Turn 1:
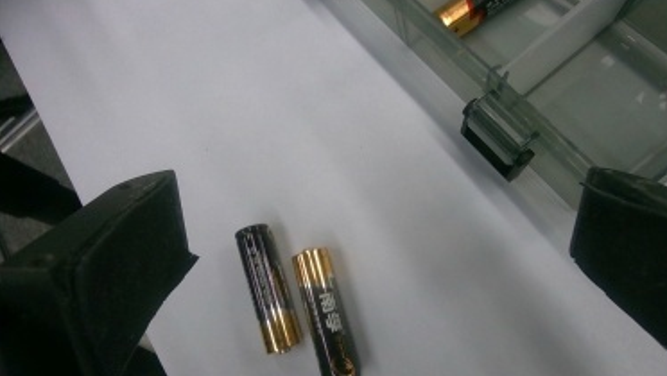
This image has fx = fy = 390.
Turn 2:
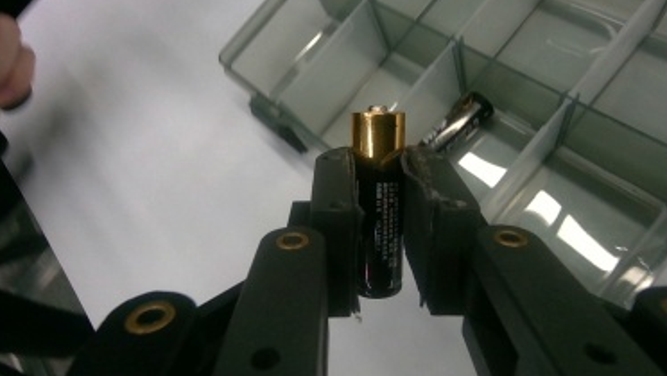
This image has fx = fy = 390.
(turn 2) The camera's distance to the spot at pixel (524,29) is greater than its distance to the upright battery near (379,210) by 8 cm.
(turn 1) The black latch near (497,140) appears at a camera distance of 12 cm.
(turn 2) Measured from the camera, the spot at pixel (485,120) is 17 cm away.
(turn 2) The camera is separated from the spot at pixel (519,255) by 7 cm.
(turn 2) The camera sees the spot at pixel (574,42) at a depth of 17 cm.
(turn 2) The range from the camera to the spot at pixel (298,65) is 23 cm.
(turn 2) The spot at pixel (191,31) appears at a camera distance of 27 cm.
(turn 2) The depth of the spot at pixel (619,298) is 14 cm.
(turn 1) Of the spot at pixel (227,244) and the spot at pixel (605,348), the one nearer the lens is the spot at pixel (605,348).
